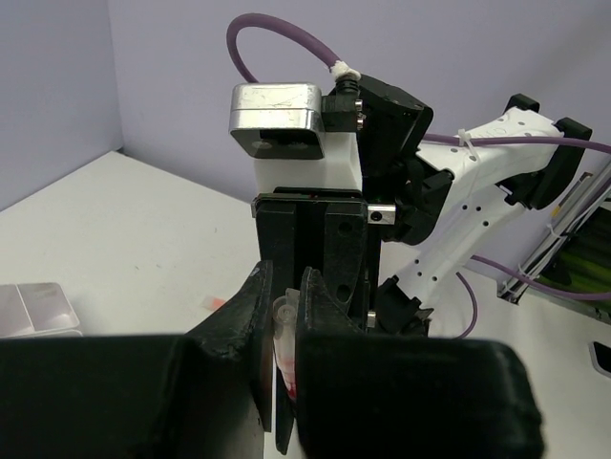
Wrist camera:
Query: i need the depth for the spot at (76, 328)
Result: Looks like 19.3 in.
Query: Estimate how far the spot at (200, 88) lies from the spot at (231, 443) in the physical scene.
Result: Approximately 33.6 in.
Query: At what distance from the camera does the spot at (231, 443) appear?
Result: 2.4 in.
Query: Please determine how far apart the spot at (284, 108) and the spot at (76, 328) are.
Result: Somewhere around 18.7 in.
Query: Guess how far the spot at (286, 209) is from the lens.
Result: The depth is 7.5 in.
